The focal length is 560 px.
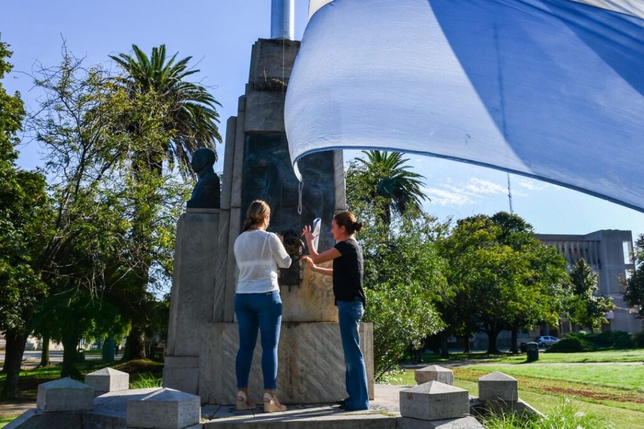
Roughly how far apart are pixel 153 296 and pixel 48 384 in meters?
16.0

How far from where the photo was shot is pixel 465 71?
452cm

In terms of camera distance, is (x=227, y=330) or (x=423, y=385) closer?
(x=423, y=385)

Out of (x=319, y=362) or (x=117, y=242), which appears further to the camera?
(x=117, y=242)

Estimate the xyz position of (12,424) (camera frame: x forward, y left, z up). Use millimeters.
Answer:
(5656, 3152, -2138)

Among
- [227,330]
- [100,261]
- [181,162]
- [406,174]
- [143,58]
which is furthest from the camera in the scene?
[406,174]

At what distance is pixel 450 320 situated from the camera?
41438 millimetres

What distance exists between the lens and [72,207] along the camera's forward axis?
53.2 feet

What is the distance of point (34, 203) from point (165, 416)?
15.0 meters

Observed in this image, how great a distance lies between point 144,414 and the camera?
4.38 m

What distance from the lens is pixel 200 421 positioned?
4781 millimetres

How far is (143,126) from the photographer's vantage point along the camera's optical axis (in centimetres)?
1700

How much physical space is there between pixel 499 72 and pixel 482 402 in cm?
436

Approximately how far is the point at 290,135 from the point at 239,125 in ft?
6.96

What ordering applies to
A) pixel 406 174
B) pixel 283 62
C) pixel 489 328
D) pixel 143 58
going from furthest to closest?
pixel 489 328
pixel 406 174
pixel 143 58
pixel 283 62

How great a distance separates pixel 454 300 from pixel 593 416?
3415 centimetres

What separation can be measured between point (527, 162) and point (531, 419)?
3.46 meters

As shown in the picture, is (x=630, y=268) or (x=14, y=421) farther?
(x=630, y=268)

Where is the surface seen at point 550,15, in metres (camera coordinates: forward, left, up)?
(4.25, -1.75, 1.53)

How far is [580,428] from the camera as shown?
219 inches

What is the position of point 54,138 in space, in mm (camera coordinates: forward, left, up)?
(15336, 7383, 2100)

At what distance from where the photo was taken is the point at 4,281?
15203 mm

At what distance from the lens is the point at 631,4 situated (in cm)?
387
